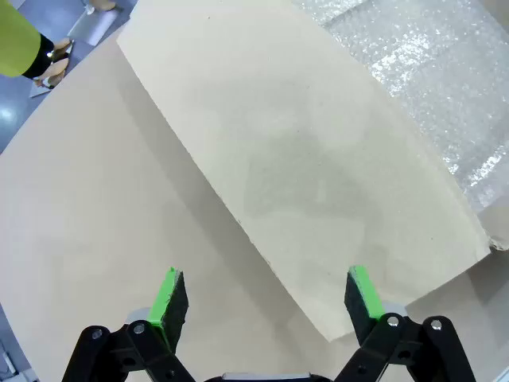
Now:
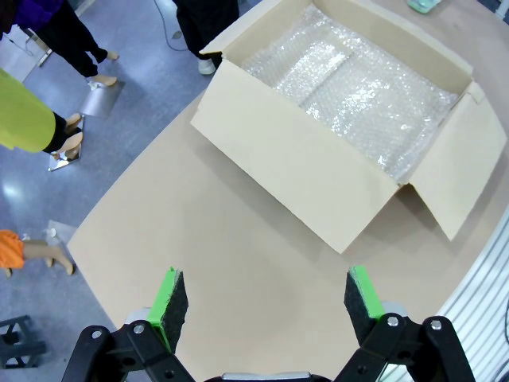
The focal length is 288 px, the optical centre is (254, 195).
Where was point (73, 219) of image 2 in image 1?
hidden
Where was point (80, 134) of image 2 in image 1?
[66, 60]
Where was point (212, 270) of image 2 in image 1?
[112, 294]
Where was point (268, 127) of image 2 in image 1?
[233, 50]
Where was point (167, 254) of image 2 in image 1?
[57, 250]
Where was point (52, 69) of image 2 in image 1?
out of view
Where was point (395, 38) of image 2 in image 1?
out of view
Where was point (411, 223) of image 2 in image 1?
[463, 288]
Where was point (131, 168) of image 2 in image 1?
[39, 107]
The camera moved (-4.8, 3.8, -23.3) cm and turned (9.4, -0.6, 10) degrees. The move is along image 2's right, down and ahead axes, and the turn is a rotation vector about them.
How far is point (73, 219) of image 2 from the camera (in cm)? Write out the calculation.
Match in image 1: hidden, so can't triangulate
Depth ≈ 160.5 cm
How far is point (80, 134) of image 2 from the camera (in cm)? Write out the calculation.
Match in image 1: (66, 60)
Lens distortion: too large to triangulate
Depth ≈ 168.0 cm
